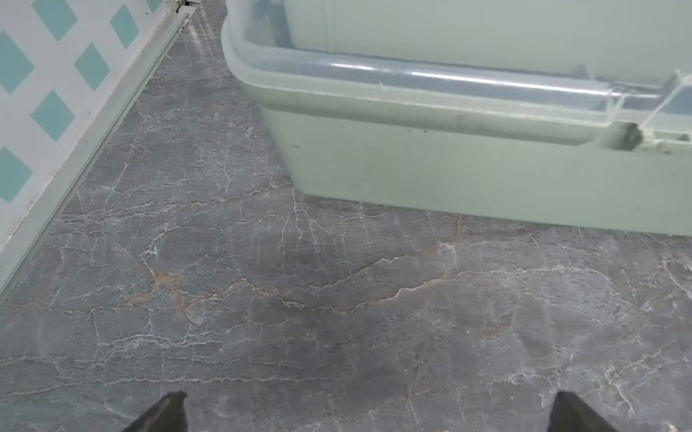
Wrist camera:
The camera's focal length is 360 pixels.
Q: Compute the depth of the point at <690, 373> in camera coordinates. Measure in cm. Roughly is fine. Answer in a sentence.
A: From where the picture was taken, the point at <690, 373> is about 20 cm away.
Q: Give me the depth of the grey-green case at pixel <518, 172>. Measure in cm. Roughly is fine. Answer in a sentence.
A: The scene depth at the grey-green case at pixel <518, 172> is 19 cm.
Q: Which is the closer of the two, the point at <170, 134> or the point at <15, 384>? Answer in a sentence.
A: Between the point at <170, 134> and the point at <15, 384>, the one more in the foreground is the point at <15, 384>.
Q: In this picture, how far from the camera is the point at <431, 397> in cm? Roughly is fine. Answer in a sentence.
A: Along the camera's viewing axis, the point at <431, 397> is 19 cm out.
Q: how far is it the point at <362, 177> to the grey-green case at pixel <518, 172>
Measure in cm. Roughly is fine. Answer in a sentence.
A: The Euclidean distance from the point at <362, 177> to the grey-green case at pixel <518, 172> measures 9 cm.
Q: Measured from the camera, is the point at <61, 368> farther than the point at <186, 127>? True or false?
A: False
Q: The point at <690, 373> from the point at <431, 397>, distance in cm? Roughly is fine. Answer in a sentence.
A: The distance separating the point at <690, 373> and the point at <431, 397> is roughly 15 cm.
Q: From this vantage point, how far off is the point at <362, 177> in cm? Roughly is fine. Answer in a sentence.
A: The photo places the point at <362, 177> at a depth of 21 cm.
